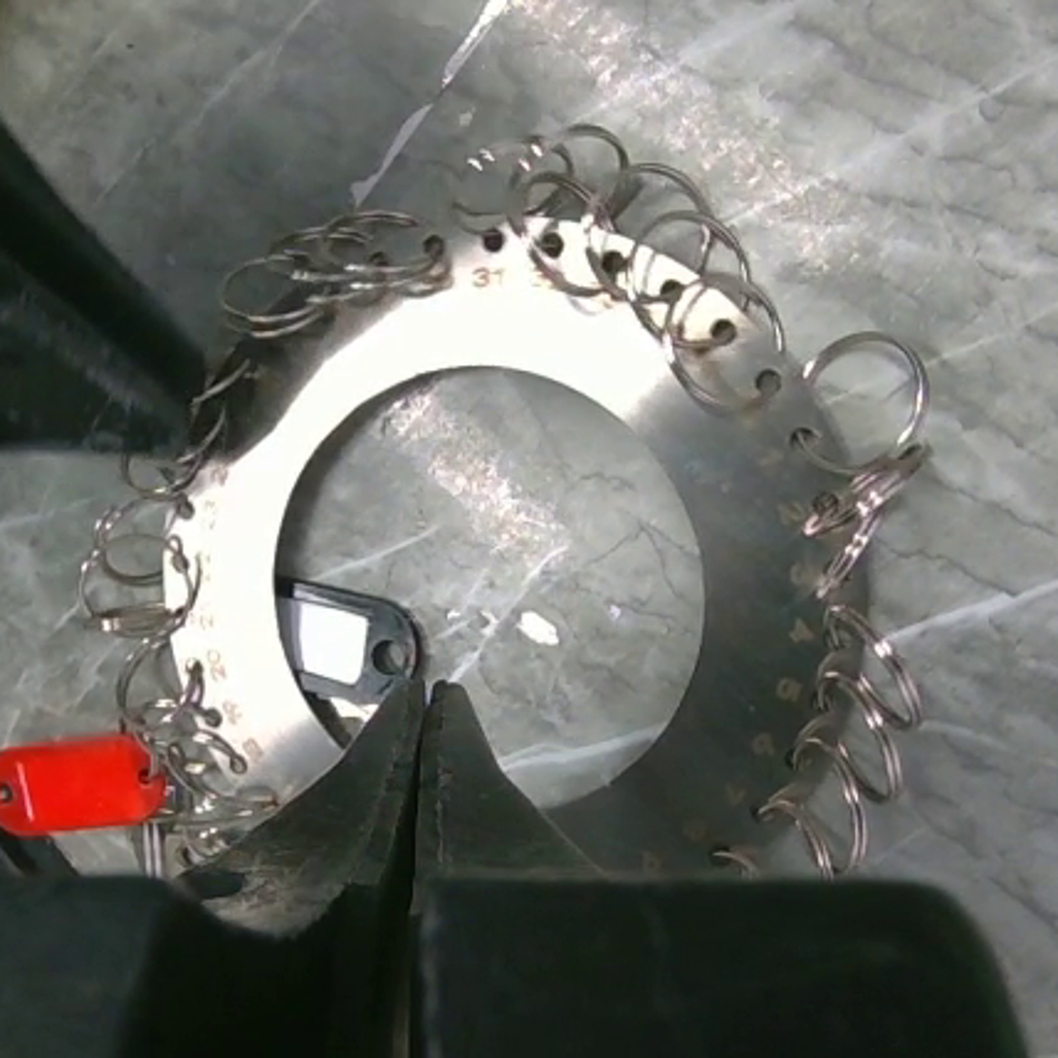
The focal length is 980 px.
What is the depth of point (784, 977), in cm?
3.2
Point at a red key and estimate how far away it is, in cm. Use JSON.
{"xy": [77, 784], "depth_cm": 22.1}
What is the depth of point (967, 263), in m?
0.153
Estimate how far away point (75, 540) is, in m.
0.229
